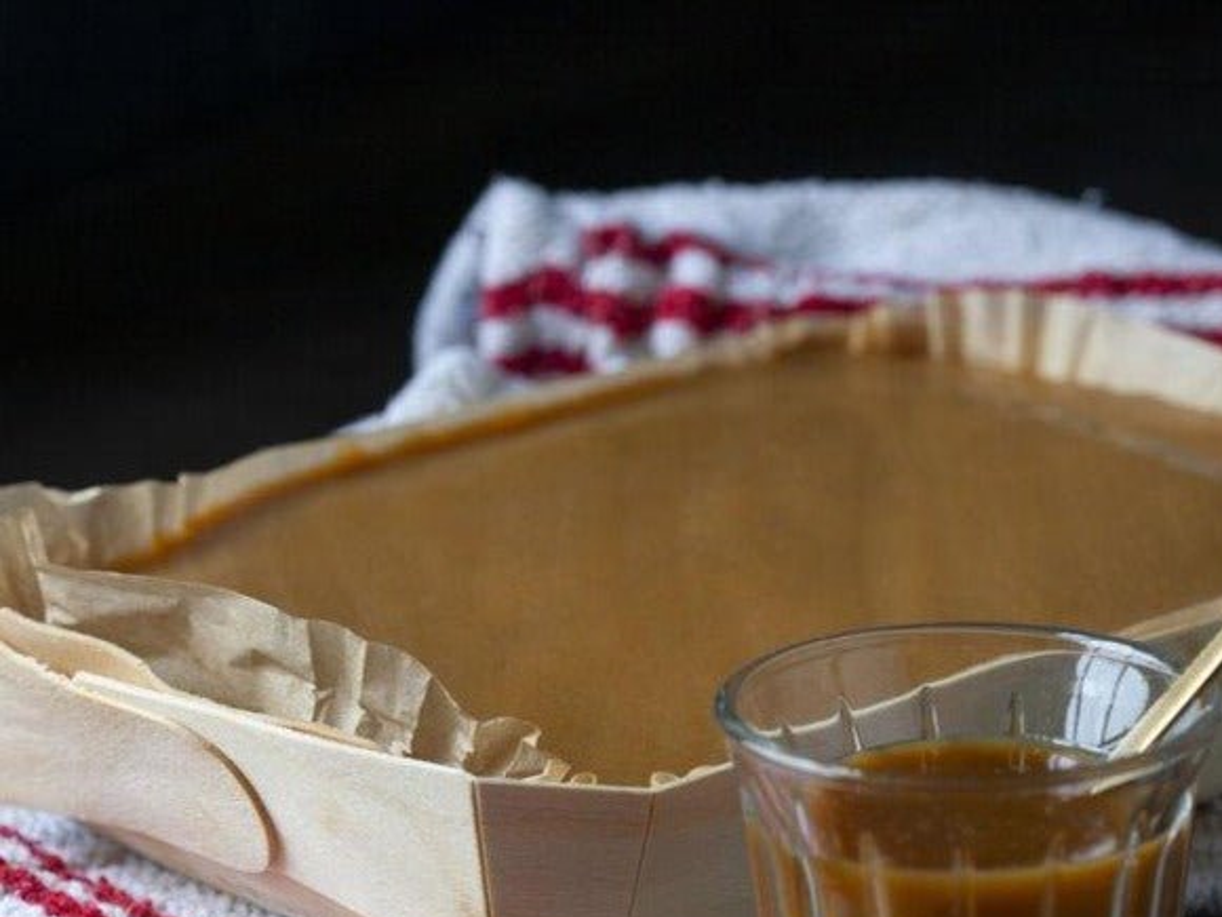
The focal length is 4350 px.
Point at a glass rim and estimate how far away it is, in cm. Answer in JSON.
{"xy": [963, 781], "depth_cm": 65.2}
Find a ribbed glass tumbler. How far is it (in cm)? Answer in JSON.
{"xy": [966, 901], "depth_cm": 66.1}
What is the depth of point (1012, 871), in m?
0.659
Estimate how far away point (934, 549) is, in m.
0.874
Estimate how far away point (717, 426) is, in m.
0.963
